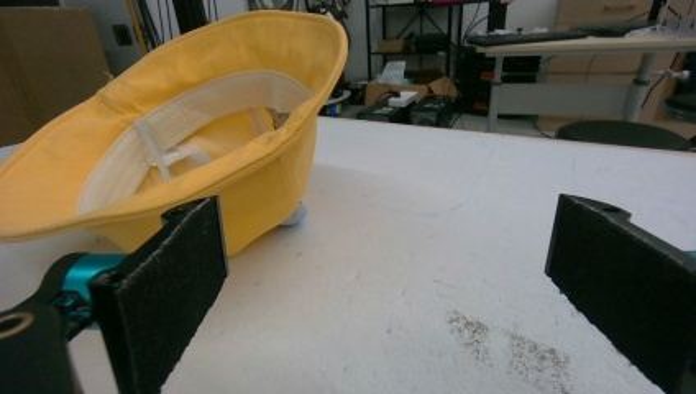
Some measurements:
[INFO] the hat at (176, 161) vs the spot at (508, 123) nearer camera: the hat at (176, 161)
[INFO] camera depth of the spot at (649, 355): 68 millimeters
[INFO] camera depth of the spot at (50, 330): 53 millimeters
